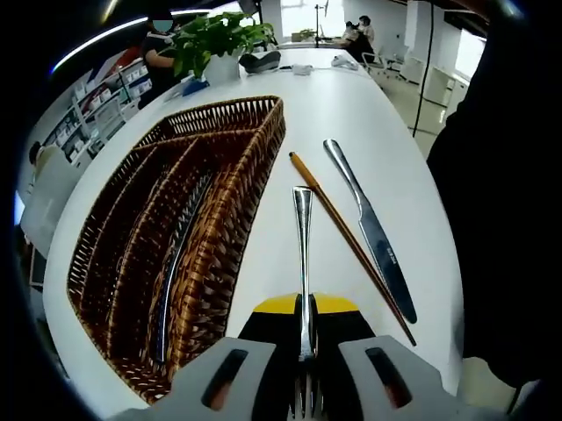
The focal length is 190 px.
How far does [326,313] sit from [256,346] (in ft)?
0.12

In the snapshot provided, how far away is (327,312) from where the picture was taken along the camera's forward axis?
7.9cm

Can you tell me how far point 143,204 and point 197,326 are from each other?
0.20 meters

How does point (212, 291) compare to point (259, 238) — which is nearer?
point (212, 291)

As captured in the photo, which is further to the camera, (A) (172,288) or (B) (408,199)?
(B) (408,199)

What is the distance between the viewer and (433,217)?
0.16 m

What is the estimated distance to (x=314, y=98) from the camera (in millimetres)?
320

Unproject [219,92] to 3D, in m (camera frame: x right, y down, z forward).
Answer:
(-0.236, -0.369, 0.424)

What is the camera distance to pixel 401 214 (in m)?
0.16

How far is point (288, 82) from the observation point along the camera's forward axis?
41.0cm

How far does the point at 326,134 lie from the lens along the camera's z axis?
0.24 meters

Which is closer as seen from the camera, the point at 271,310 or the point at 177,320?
the point at 271,310

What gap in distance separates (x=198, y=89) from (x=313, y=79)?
1.472ft

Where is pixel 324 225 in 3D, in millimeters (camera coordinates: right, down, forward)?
(22, 8, 157)

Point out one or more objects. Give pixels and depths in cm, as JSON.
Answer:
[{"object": "steel table knife", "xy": [369, 230], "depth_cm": 15.2}, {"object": "thin brown wooden chopstick-like stick", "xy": [347, 239], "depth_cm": 14.9}, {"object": "white table", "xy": [386, 114], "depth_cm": 28.1}, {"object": "brown woven wicker cutlery tray", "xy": [180, 228], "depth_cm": 15.8}]

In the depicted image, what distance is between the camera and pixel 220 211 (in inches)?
4.50

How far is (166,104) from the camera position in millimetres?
494

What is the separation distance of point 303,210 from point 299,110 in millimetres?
221
